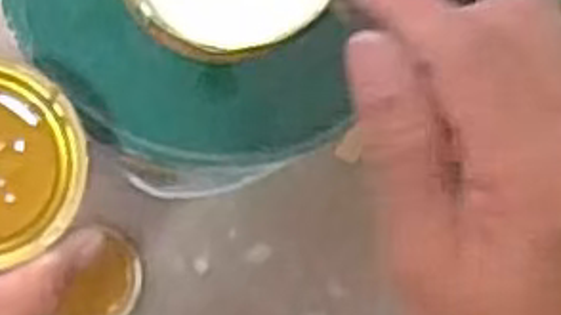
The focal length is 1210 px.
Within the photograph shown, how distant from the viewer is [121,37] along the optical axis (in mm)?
472

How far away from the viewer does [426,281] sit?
1.131 feet

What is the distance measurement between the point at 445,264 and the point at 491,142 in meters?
0.037

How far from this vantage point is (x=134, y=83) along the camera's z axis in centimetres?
47.2

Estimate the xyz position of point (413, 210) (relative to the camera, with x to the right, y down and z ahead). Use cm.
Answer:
(3.6, 1.5, 34.4)

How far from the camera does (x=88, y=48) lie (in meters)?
0.467

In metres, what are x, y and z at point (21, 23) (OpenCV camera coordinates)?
(-0.100, -0.052, 0.462)

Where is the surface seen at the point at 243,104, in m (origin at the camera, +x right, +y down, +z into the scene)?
(-0.015, -0.021, 0.477)

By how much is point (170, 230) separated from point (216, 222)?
0.084ft

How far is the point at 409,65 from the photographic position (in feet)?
1.129

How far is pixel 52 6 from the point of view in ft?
1.520

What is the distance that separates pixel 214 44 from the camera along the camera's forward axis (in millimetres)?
442

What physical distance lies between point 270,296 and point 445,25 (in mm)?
358

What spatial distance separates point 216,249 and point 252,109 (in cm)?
20.8

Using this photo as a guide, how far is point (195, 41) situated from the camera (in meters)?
0.440

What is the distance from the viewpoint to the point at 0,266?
392mm
